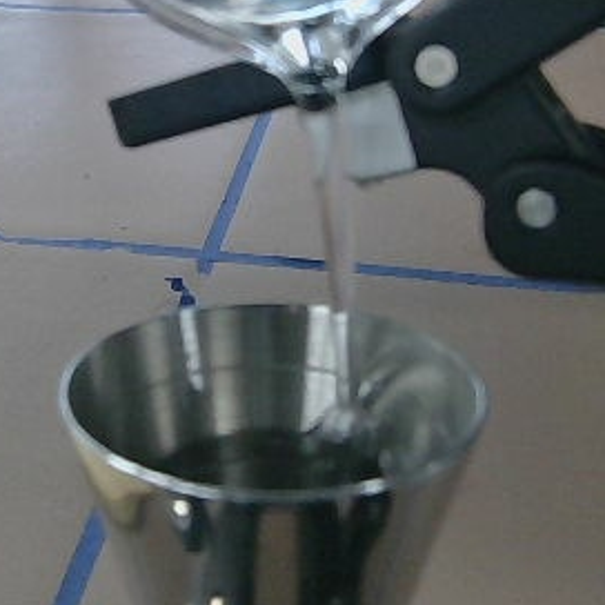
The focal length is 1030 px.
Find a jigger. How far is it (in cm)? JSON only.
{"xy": [194, 392], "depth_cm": 21.3}
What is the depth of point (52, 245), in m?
0.611
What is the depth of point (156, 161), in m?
0.698
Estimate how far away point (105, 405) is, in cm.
19.8
